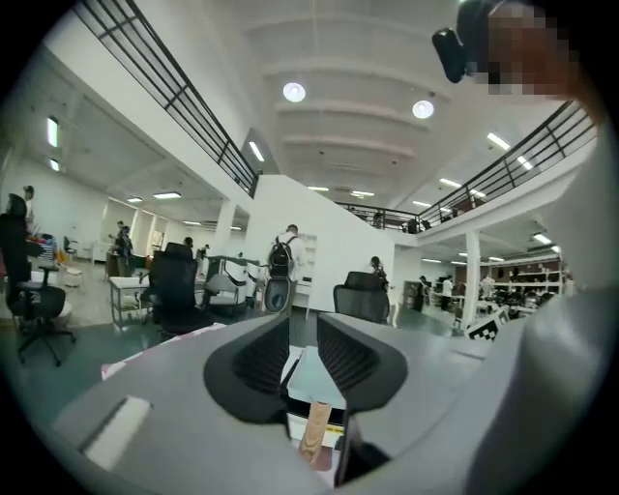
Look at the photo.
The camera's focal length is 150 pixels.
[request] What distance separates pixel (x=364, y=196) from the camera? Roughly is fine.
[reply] 26 feet
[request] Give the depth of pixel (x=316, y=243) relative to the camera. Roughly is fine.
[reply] 12 feet
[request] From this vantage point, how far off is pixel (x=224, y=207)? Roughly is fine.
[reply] 11 feet
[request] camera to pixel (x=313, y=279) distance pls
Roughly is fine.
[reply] 11 feet
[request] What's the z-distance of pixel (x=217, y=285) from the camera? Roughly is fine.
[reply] 7 feet
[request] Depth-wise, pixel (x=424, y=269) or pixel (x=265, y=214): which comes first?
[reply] pixel (x=265, y=214)
